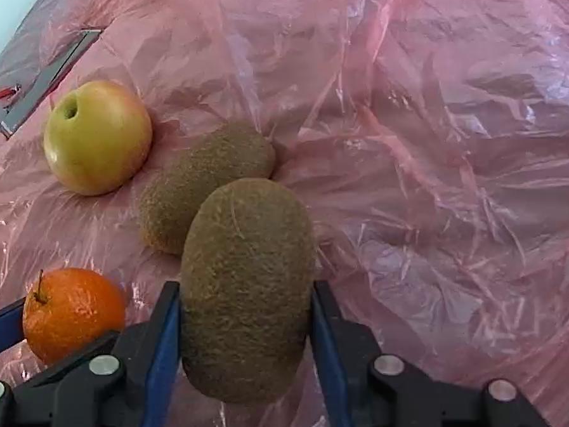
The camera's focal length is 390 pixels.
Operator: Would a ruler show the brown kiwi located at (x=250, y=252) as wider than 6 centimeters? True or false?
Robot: False
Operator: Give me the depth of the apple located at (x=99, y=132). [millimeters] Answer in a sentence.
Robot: In this image, the depth of the apple located at (x=99, y=132) is roughly 209 millimeters.
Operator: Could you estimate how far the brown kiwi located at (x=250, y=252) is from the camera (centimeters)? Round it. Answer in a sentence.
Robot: The brown kiwi located at (x=250, y=252) is at a depth of 10 centimeters.
